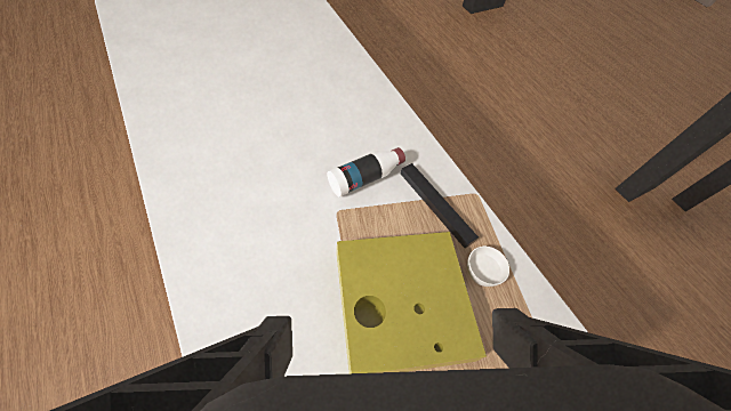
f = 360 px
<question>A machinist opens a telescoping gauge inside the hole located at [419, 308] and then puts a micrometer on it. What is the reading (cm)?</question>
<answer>1.5</answer>
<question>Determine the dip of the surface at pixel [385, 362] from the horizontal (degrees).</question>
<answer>0</answer>
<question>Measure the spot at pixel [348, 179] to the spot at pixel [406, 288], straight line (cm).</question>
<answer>19.8</answer>
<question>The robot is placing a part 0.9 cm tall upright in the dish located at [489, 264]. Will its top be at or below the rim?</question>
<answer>Yes</answer>
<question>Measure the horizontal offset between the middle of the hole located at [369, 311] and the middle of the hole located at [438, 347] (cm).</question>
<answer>9.9</answer>
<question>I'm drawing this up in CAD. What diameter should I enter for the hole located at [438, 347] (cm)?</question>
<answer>1.2</answer>
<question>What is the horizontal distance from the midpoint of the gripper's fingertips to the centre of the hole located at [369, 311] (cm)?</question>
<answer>10.6</answer>
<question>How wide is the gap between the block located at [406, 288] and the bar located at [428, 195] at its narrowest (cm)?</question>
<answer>2.5</answer>
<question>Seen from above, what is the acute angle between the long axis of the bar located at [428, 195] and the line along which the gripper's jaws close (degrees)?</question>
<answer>58</answer>
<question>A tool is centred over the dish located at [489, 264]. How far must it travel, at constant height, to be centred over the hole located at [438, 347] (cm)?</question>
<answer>15.8</answer>
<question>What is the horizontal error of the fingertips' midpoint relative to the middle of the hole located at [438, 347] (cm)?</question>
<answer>12.9</answer>
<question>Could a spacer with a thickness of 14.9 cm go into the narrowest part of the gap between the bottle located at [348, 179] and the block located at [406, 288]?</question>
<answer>No</answer>
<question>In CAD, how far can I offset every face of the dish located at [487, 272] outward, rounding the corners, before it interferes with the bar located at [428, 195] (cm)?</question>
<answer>1.3</answer>
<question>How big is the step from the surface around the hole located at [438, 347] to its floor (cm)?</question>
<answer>1.4</answer>
